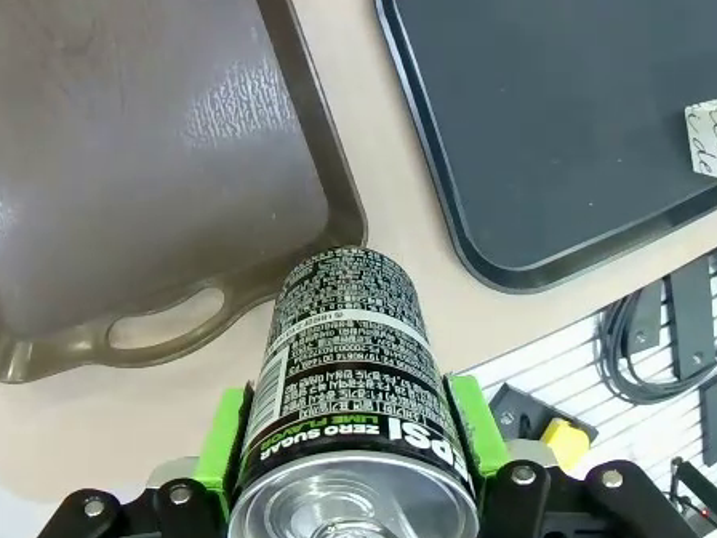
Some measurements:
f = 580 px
What's the distance to the pepsi can at x=344, y=372 from the camera position? In cm, please. roughly 11.7 centimetres
Pick the nearer of the spot at x=426, y=461 and the spot at x=711, y=72. the spot at x=426, y=461
Work out how far the pepsi can at x=344, y=372 is from the spot at x=431, y=471. In cm, please. roughly 3.0 centimetres
Depth to the spot at x=628, y=341, please. In cm, please. roughly 59.6 centimetres
I'm wondering how far the spot at x=711, y=72 is from the spot at x=426, y=461. In cm, please. roughly 43.0 centimetres
Please tell me the depth of the spot at x=431, y=471 as seen from the camera. In cm, please. roughly 9.5 centimetres
camera to the spot at x=202, y=346 distance pls
In cm, please. roughly 34.9 centimetres
